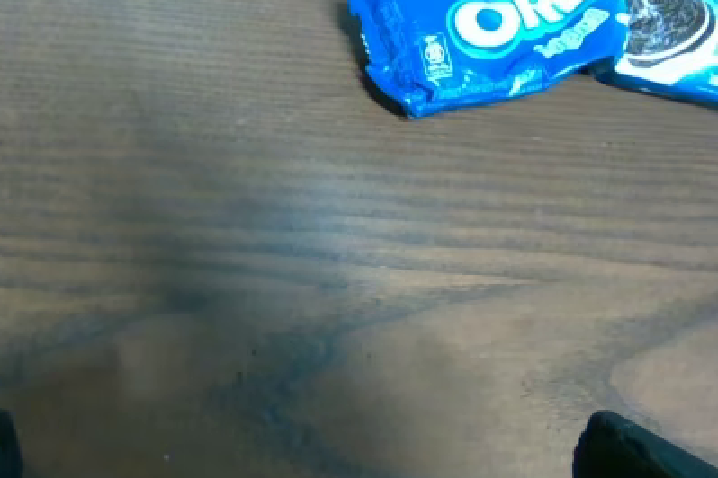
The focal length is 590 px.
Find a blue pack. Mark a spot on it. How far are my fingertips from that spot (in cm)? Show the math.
Where the fingertips would meet: pixel (287, 443), depth ≈ 9.5 cm
Blue pack: pixel (475, 44), depth ≈ 21.6 cm
Forward = object depth - fingertip depth = 21.6 - 9.5 = 12.1 cm
Right of the fingertips ≈ 6.9 cm
Down from the fingertips ≈ -10.5 cm
Total distance = √(forward² + right² + down²) = √(12.1² + 6.9² + (-10.5)²) = 17.4 cm
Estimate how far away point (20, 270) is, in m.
0.18
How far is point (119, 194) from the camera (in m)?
0.19
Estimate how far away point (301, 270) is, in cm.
19.2
